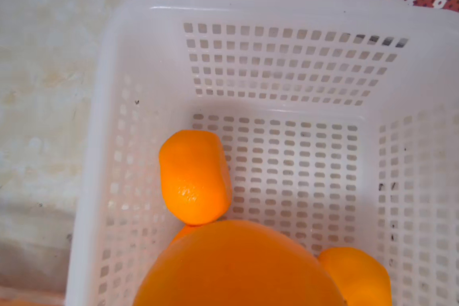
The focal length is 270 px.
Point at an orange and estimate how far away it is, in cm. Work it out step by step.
Pixel: (195, 178)
Edges: (161, 181), (228, 173)
Span in the image = sqrt((228 - 161)^2 + (181 - 173)^2) = 67 px
True span: about 5.5 cm
Distance from the camera = focal length * true span / span in the image = 270 * 5.5 / 67 = 22.2 cm
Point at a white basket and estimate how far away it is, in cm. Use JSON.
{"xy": [344, 92], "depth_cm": 25.8}
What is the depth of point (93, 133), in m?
0.18
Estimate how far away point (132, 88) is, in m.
0.20
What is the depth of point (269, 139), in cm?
28.6
